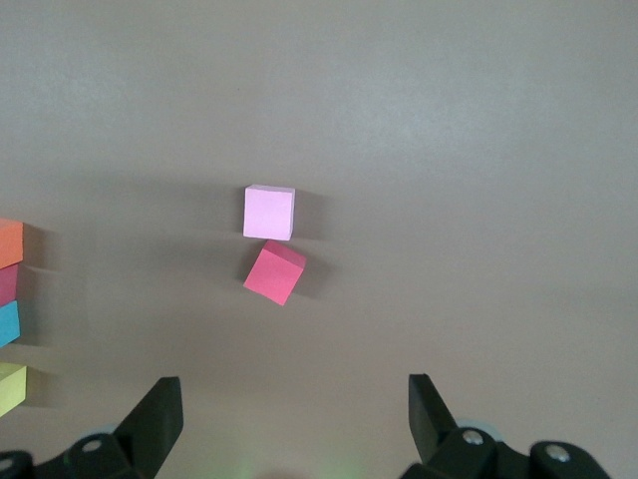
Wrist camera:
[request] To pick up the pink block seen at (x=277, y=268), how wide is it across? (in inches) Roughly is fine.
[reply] Somewhere near 2 inches.
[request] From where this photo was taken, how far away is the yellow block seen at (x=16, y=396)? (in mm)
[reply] Approximately 602 millimeters.
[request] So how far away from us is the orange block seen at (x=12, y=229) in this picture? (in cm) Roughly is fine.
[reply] The orange block seen at (x=12, y=229) sits about 54 centimeters away.
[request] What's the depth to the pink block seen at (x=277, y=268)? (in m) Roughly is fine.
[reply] Looks like 0.50 meters.
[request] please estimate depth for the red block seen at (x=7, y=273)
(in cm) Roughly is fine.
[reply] 56 centimeters from the camera.
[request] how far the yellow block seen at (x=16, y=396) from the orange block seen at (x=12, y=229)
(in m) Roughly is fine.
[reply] Somewhere around 0.27 meters.
